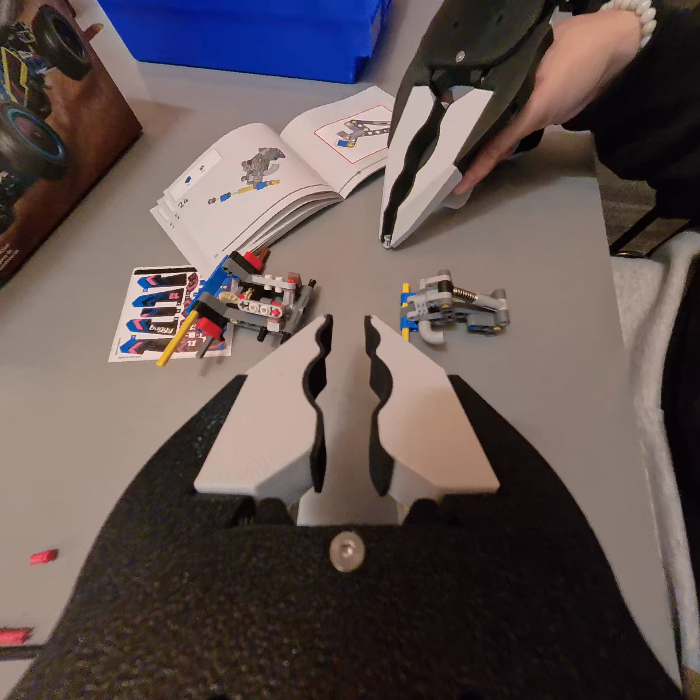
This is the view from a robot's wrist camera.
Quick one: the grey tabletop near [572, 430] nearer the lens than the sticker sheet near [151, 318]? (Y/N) Y
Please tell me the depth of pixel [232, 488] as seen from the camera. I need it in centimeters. 6.4 cm
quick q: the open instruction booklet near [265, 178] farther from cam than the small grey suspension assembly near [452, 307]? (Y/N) Y
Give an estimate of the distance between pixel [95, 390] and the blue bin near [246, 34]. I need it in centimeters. 36.6 cm
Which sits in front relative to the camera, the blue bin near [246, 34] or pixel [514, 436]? pixel [514, 436]
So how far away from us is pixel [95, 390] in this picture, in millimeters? 196 mm
